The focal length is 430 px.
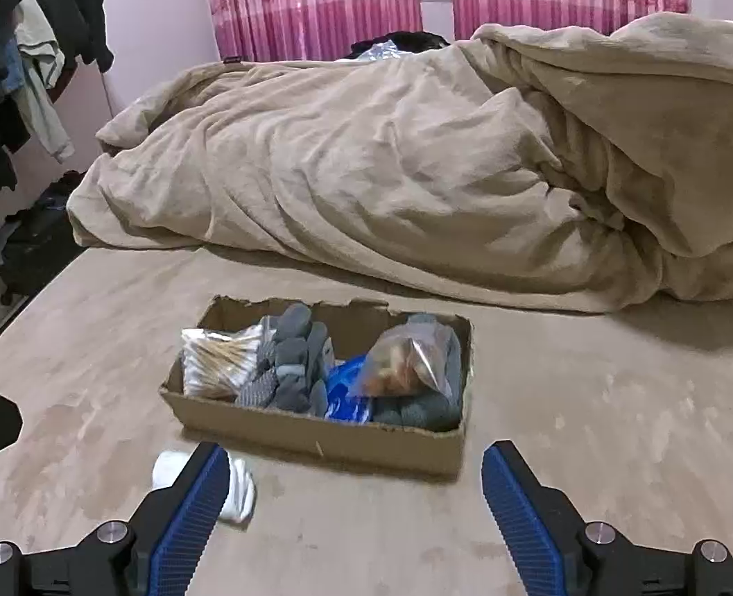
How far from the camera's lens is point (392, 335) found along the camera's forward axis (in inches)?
12.60

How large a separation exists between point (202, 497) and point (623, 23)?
2926mm

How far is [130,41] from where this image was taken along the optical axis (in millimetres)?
1773

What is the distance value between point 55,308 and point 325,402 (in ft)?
1.669

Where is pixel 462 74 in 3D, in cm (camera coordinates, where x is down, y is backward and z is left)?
(-33.6, -56.8, -14.3)

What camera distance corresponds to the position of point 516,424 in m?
0.351

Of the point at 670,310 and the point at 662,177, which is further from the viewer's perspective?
the point at 670,310

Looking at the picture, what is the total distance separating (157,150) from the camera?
0.604 meters

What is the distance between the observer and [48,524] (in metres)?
0.283

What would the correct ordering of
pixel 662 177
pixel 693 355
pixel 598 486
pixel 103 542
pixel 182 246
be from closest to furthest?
pixel 103 542 < pixel 598 486 < pixel 662 177 < pixel 693 355 < pixel 182 246

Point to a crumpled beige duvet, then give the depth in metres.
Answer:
(432, 170), 0.443 metres

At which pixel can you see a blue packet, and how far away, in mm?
[345, 392], 341 mm

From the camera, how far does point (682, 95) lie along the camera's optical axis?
0.267m

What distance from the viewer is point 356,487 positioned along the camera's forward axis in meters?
0.314

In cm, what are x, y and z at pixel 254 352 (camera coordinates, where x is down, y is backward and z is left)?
(4.7, -36.5, 9.9)

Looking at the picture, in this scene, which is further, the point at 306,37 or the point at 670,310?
the point at 306,37

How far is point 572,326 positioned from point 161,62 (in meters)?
2.586

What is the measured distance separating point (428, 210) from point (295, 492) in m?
0.308

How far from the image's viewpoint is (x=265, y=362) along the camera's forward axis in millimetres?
352
